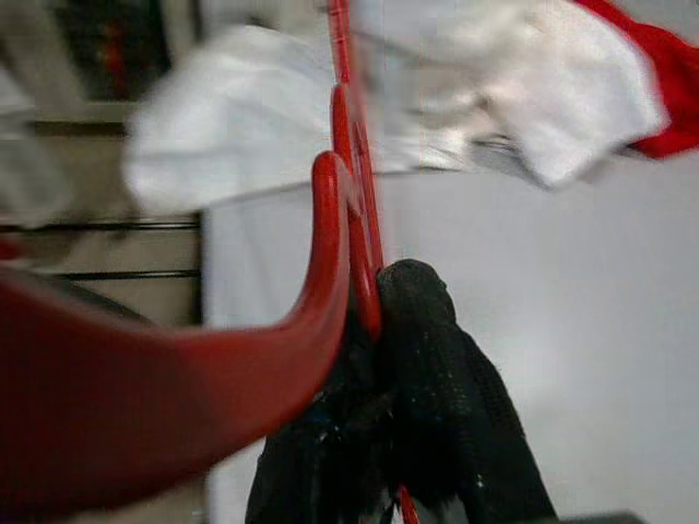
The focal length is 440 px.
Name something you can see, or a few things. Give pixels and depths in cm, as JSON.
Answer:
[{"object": "red hook", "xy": [328, 251], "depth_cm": 6.8}]

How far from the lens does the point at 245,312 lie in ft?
0.74

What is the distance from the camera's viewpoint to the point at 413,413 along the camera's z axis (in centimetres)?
6.2

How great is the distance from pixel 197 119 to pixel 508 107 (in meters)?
0.24

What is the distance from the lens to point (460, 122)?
1.187ft

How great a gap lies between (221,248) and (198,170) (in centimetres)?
6.4

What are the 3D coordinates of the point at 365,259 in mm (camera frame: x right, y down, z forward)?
(3, 0, 80)

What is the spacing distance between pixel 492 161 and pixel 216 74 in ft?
0.76

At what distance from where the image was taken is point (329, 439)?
63 mm

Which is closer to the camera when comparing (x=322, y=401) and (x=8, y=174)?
(x=322, y=401)

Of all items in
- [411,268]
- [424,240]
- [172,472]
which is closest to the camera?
[172,472]

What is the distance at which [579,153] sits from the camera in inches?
14.24

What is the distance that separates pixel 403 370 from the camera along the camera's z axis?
6.5 centimetres

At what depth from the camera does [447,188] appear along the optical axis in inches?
13.13

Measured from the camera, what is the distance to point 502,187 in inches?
13.96

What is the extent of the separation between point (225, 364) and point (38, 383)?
0.02 metres

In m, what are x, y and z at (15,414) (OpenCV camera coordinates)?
(-0.030, 0.014, 0.040)

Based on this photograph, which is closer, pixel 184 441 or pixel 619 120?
pixel 184 441
